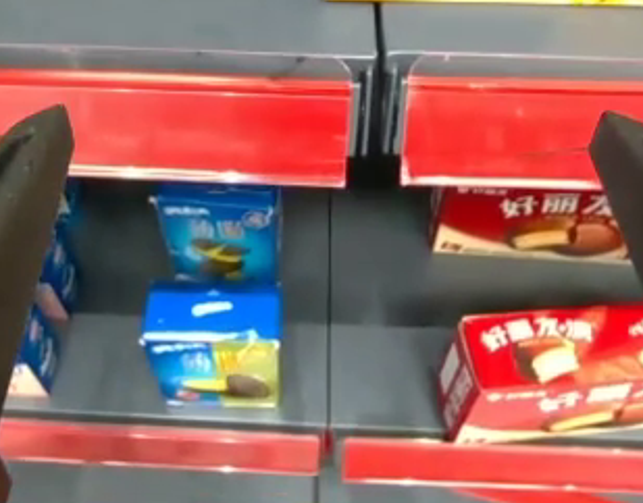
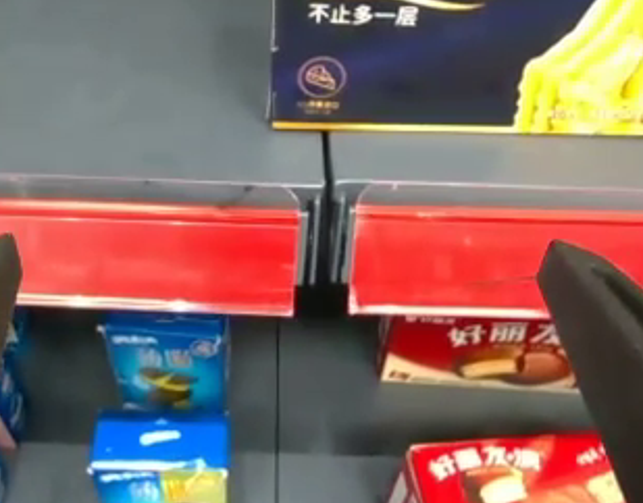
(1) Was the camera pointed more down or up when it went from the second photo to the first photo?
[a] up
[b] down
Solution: [b]
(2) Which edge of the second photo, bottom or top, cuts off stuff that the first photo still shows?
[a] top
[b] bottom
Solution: [b]
